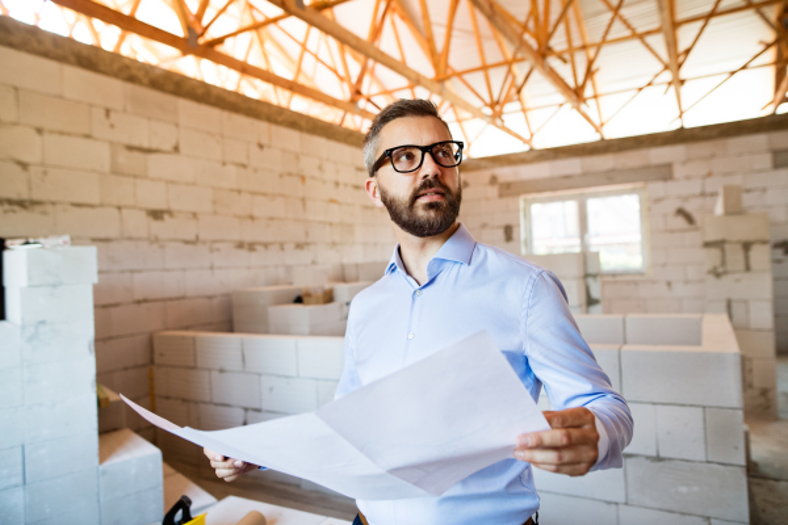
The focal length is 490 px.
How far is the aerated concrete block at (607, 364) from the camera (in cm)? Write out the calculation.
Edge pixels: (617, 344), (618, 392)
Real size ≈ 26.0 cm
Apparent size = √((618 − 617)² + (392 − 344)²) = 48 px
Depth = focal length × real size ÷ apparent size = 490 × 26.0 ÷ 48 = 265.4 cm
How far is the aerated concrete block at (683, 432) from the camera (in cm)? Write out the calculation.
Edge pixels: (680, 406), (680, 458)
Real size ≈ 26.3 cm
Apparent size = 458 − 406 = 52 px
Depth = focal length × real size ÷ apparent size = 490 × 26.3 ÷ 52 = 247.8 cm
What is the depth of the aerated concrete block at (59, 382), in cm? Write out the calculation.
Edge pixels: (23, 386), (95, 376)
Real size ≈ 36.1 cm
Apparent size = √((95 − 23)² + (386 − 376)²) = 73 px
Depth = focal length × real size ÷ apparent size = 490 × 36.1 ÷ 73 = 242.3 cm
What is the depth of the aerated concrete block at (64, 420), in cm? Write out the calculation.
Edge pixels: (23, 424), (96, 410)
Real size ≈ 36.8 cm
Apparent size = √((96 − 23)² + (424 − 410)²) = 74 px
Depth = focal length × real size ÷ apparent size = 490 × 36.8 ÷ 74 = 243.7 cm
